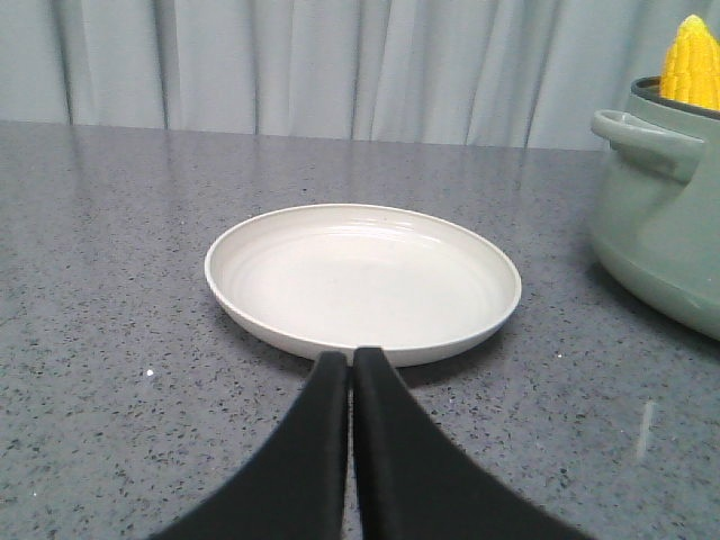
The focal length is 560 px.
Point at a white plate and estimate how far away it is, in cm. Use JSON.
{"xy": [363, 280], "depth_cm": 37.6}
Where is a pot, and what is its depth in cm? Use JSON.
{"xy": [665, 203], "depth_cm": 32.7}
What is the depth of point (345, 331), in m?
0.321
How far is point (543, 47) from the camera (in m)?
0.727
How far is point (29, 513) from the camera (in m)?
0.211
